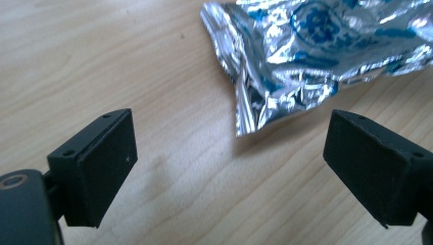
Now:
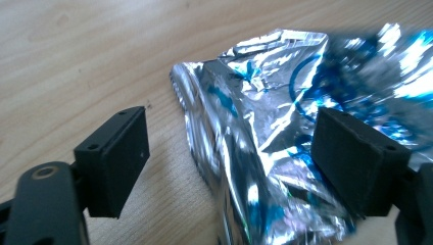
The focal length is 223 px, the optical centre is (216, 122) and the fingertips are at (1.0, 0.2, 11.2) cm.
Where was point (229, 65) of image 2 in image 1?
[245, 9]
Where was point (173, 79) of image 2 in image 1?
[202, 14]
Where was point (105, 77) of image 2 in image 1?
[147, 16]
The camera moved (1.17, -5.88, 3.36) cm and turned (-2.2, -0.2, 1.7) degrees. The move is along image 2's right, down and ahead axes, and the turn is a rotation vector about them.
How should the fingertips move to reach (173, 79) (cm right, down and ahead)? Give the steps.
Same point in image 1: (202, 14)
Lens distortion: small
Without the rotation = (202, 14) rotated by (2.2, 0.2, -1.7) degrees = (199, 4)
Shift in y = 4 - 79 = -75 px
Pixels from centre = 4 - 122 = -118 px
Depth = (focal length * move down - pixels from centre * move ahead) / shift = (223 * (-5.88) - (-118) * 3.36) / (-75) = (-1311.24 - (-396.48)) / (-75) = -914.76 / (-75) = 12.2 cm
Right of the camera = (x - centre x) * depth / focal length = (173 - 216) * 12.2 / 223 = -2.4 cm
Down from the camera = (y - centre y) * depth / focal length = (79 - 122) * 12.2 / 223 = -2.4 cm
Offset = (right, down, depth) - fingertips = (-2.4, -2.4, 12.2) - (1.0, 0.2, 11.2) = (-3.4, -2.6, 1.0) cm
Would closing now pinch that exact spot? no
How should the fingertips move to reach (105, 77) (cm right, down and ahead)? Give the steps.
Same point in image 1: (147, 16)
Lens distortion: small
Without the rotation = (147, 16) rotated by (2.2, 0.2, -1.7) degrees = (143, 8)
Shift in y = 8 - 77 = -69 px
Pixels from centre = 8 - 122 = -114 px
Depth = (focal length * move down - pixels from centre * move ahead) / shift = (223 * (-5.88) - (-114) * 3.36) / (-69) = (-1311.24 - (-383.04)) / (-69) = -928.2 / (-69) = 13.5 cm
Right of the camera = (x - centre x) * depth / focal length = (105 - 216) * 13.5 / 223 = -6.7 cm
Down from the camera = (y - centre y) * depth / focal length = (77 - 122) * 13.5 / 223 = -2.7 cm
Offset = (right, down, depth) - fingertips = (-6.7, -2.7, 13.5) - (1.0, 0.2, 11.2) = (-7.7, -2.9, 2.3) cm
Would closing now pinch that exact spot? no
